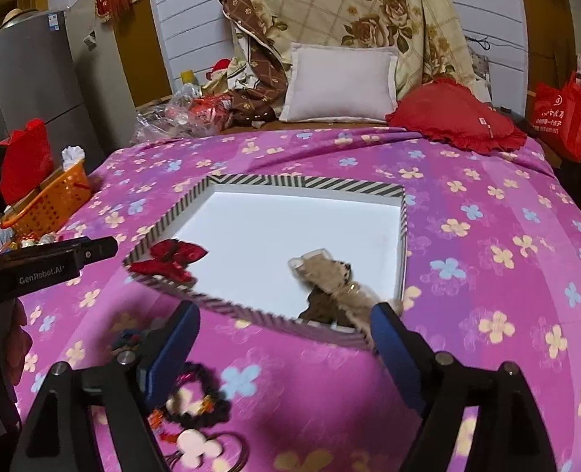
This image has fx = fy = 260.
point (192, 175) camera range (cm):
54.3
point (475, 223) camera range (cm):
30.0
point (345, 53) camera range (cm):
78.0
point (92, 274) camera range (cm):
33.2
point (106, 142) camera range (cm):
146.2
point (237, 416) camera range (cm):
17.3
